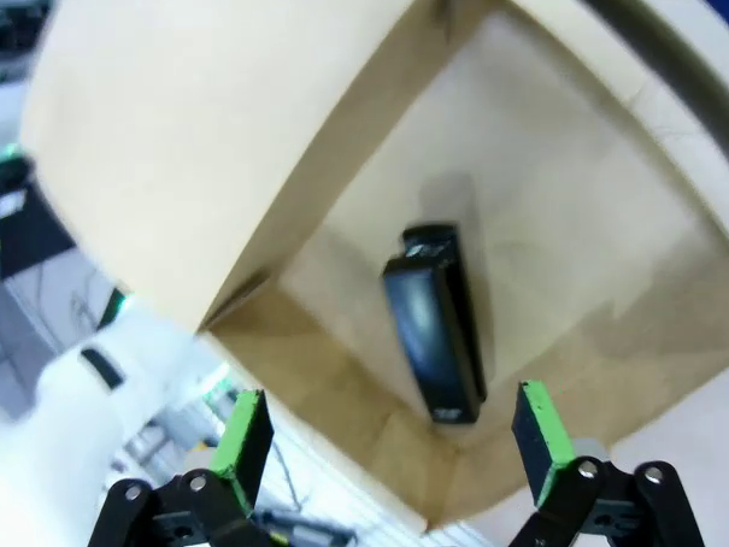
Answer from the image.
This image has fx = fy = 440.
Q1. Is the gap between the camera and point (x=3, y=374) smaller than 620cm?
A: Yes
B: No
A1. A

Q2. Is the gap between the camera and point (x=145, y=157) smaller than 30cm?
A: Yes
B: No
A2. A

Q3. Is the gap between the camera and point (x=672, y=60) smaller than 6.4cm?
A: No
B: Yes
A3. A

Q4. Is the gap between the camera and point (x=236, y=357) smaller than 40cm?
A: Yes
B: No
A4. A

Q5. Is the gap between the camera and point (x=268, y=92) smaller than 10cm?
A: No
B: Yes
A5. A

